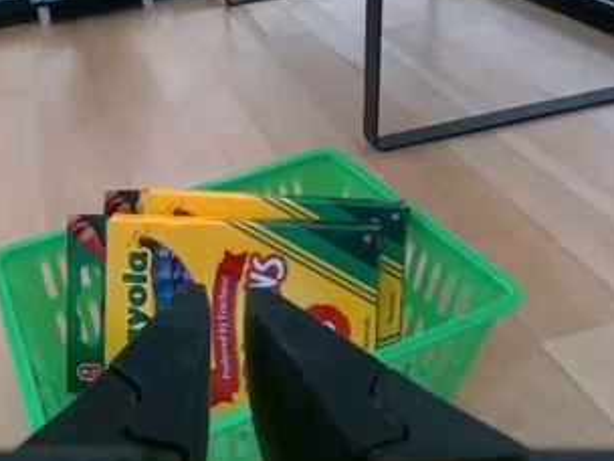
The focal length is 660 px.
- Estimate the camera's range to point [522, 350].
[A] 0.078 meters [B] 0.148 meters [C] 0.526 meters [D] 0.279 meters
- D
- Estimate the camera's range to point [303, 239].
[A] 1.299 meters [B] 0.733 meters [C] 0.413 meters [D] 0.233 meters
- D
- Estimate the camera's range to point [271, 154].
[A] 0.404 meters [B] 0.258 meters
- A
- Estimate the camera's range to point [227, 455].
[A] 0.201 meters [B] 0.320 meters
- A
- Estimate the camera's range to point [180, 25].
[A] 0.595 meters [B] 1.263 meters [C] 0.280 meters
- A
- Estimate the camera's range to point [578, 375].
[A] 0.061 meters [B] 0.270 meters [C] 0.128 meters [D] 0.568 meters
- B
